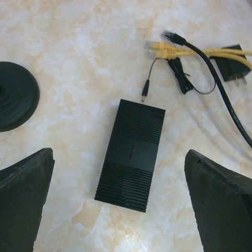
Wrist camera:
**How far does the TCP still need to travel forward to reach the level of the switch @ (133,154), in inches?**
3.2 in

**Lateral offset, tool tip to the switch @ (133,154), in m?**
right: 0.022 m

